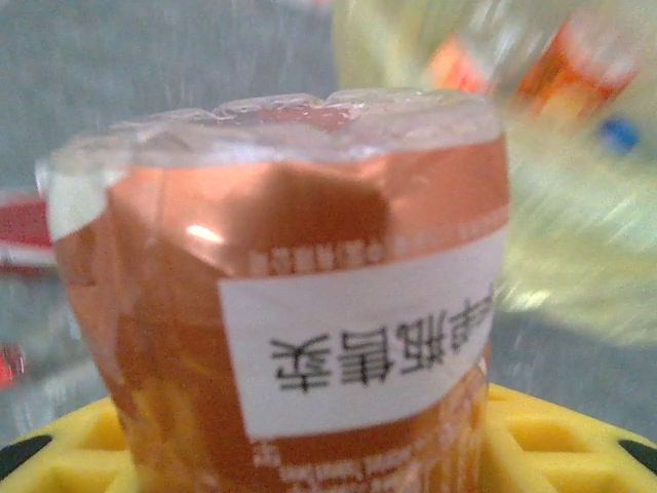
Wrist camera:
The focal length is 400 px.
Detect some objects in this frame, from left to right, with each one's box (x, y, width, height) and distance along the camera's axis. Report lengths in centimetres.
- red and white object: [0, 191, 55, 81]; 32.8 cm
- clear plastic bottle: [0, 275, 89, 117]; 34.9 cm
- clear plastic bottle: [429, 0, 134, 97]; 30.4 cm
- red and white object: [519, 9, 123, 111]; 27.5 cm

